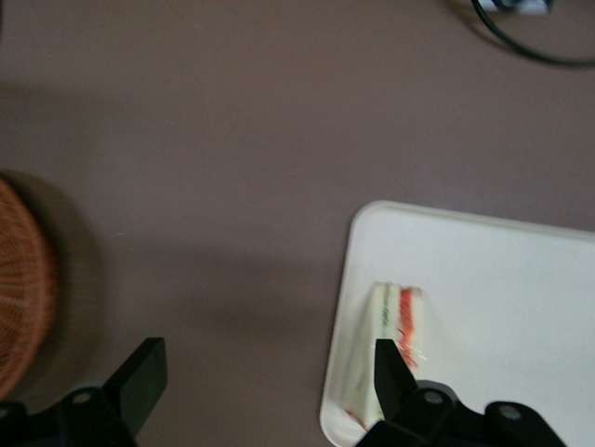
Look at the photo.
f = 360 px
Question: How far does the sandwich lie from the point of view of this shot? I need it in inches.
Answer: Around 14.0 inches.

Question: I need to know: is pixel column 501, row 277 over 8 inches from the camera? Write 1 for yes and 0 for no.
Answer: 1

